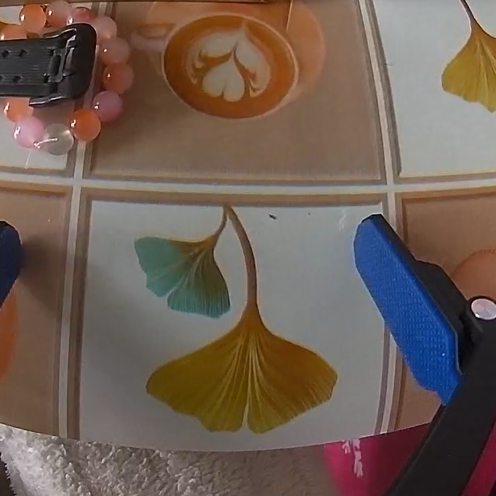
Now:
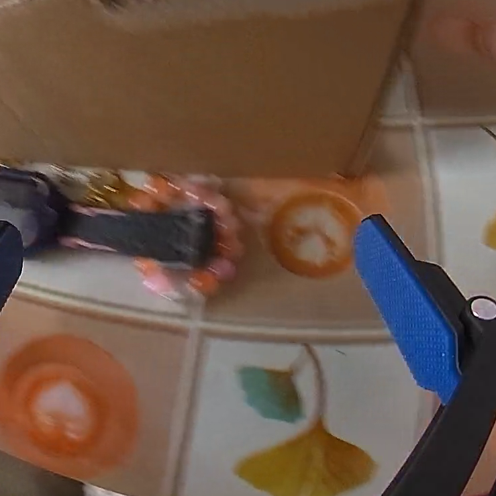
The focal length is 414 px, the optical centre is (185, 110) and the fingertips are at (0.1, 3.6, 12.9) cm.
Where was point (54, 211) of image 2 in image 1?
out of view
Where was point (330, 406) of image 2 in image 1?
[264, 291]
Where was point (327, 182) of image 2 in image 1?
[241, 5]
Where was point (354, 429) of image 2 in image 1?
[298, 322]
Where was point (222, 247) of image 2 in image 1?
[105, 76]
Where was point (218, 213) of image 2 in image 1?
[100, 35]
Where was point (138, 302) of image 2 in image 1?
[9, 159]
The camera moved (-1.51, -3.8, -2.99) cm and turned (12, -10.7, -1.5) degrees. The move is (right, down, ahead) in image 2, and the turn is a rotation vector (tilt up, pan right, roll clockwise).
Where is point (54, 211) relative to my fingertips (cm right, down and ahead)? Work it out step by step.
Same point in image 1: out of view, so can't triangulate
Estimated depth ≈ 17.3 cm
Right of the camera ≈ -5.8 cm
Down from the camera ≈ 4.4 cm
Offset = (right, down, depth) - fingertips = (-5.8, 4.4, 17.3) - (0.1, 3.6, 12.9) = (-5.9, 0.8, 4.4) cm
If I closed now, would that point be between the fingertips? no
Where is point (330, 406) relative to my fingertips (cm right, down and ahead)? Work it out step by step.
Same point in image 1: (264, 291)
Lens distortion: too large to triangulate
Estimated depth ≈ 11.8 cm
Right of the camera ≈ 5.4 cm
Down from the camera ≈ 11.0 cm
Offset = (right, down, depth) - fingertips = (5.4, 11.0, 11.8) - (0.1, 3.6, 12.9) = (5.3, 7.4, -1.1) cm
If I closed now, would that point be between the fingertips? no
